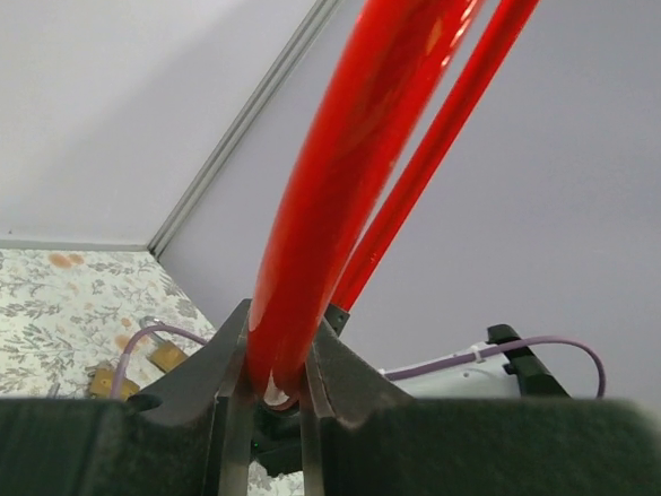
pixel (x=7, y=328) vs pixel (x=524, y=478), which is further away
It's pixel (x=7, y=328).
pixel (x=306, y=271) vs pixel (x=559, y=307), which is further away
It's pixel (x=559, y=307).
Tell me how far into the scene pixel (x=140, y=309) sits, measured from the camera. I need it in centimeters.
85.5 cm, roughly.
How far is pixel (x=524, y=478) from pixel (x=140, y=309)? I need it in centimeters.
My estimate is 90.2 cm.
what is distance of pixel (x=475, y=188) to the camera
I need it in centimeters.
Roughly 87.5 cm from the viewpoint.
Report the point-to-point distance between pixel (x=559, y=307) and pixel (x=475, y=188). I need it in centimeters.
Best guess: 24.0 cm.
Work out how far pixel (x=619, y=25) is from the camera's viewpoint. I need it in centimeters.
Looks like 80.1 cm.
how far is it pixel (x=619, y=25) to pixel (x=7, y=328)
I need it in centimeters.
It's about 101.6 cm.
